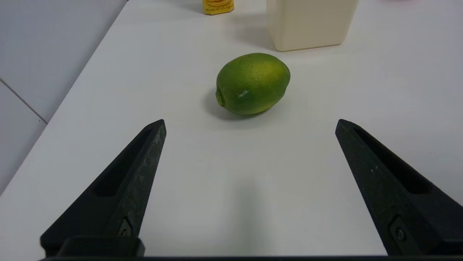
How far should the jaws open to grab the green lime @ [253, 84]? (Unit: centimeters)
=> 8.3 centimeters
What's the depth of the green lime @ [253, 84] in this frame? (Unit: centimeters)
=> 25.2 centimeters
